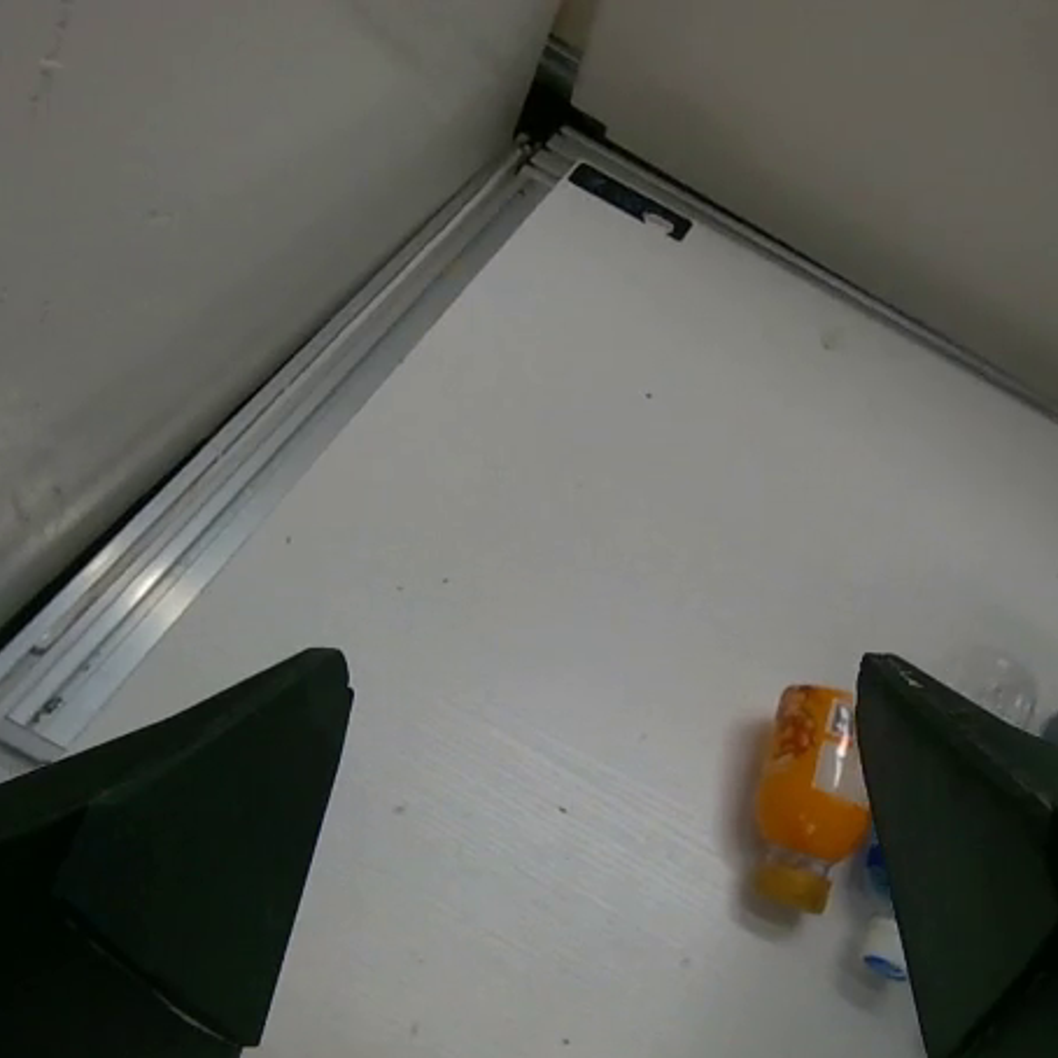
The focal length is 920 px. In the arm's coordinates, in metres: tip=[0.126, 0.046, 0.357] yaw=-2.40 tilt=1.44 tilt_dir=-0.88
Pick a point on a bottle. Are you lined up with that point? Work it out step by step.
Bottle: at (812, 791)
Spot straight below the gripper: (373, 965)
Error right in the image: about 0.210 m
Error up in the image: about 0.088 m
Image right, in the arm's axes = (cos(yaw), sin(yaw)) = (cos(-2.40), sin(-2.40)) = (-0.737, -0.675)
Image up, in the arm's axes = (-sin(yaw), cos(yaw)) = (0.675, -0.737)
Move = error right * image right + error up * image up = 0.210 * (-0.737, -0.675) + 0.088 * (0.675, -0.737) = (-0.095, -0.207) m
New position = tip + move = (0.126, 0.046) + (-0.095, -0.207) = (0.031, -0.161) m
Length of the move = sqrt((-0.095)^2 + (-0.207)^2) = 0.228 m
Lined up (within 0.02 m)? 0.228 >= 0.02, so no
